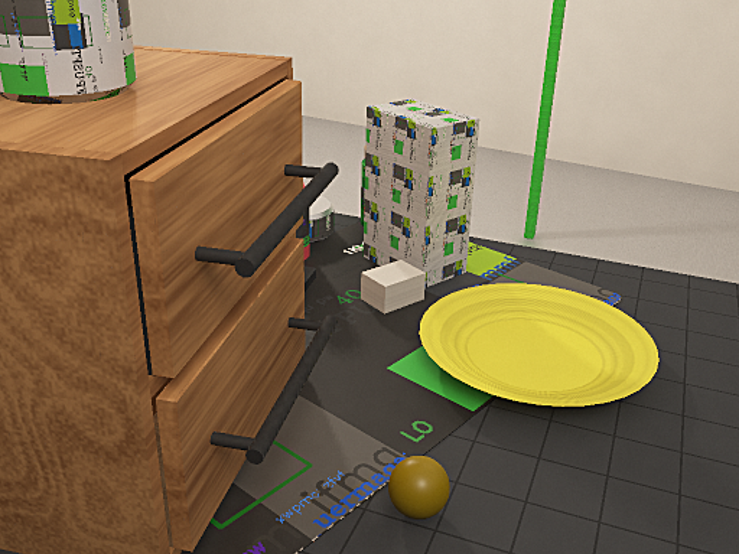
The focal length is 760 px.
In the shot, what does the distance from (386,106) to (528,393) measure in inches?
13.22

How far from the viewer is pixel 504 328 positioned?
71.0 centimetres

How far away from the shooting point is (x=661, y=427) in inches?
23.17

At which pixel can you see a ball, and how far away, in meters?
(419, 488), 0.475 meters

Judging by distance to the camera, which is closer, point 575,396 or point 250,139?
point 250,139

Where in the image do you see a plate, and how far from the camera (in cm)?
(539, 344), 68.6 cm

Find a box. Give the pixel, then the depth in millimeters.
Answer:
(419, 186), 746 millimeters

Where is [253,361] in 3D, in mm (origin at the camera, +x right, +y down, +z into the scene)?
(-78, 57, 515)

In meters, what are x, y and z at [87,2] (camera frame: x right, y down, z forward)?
(-0.146, -0.142, 0.397)

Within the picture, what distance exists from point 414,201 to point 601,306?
20.6cm

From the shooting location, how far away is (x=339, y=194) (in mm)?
2842

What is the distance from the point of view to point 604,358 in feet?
2.182

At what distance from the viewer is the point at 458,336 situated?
68.6 cm

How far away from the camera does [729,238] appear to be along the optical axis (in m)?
2.557

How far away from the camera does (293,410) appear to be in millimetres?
596

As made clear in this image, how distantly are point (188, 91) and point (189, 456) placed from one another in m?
0.210

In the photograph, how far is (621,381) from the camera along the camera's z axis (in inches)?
24.32

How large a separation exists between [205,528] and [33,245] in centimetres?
20.7
